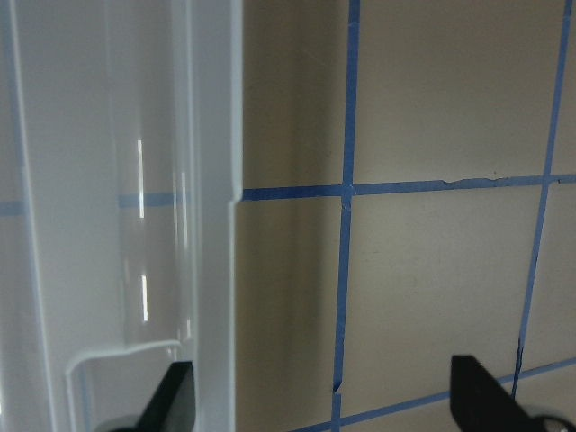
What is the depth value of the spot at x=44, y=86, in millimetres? 275
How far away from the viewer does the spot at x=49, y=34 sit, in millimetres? 270
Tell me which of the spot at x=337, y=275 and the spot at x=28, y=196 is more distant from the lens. spot at x=337, y=275
